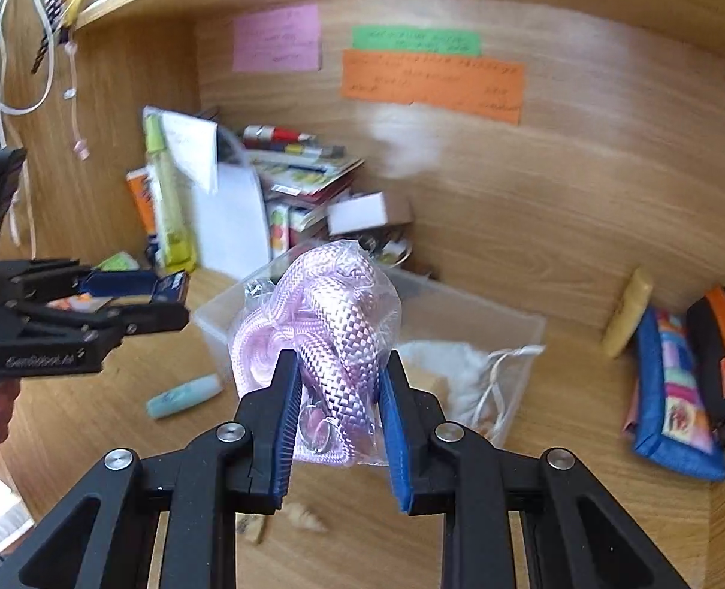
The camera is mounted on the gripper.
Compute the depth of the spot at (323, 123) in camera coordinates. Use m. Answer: 0.431 meters.
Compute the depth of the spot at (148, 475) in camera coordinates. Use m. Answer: 0.062 meters.
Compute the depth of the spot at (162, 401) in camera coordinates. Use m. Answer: 0.286 meters.
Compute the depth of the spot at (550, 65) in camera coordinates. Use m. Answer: 0.276 meters.
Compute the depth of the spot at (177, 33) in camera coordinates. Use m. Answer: 0.397 meters.
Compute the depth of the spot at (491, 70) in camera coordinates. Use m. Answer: 0.308 meters.
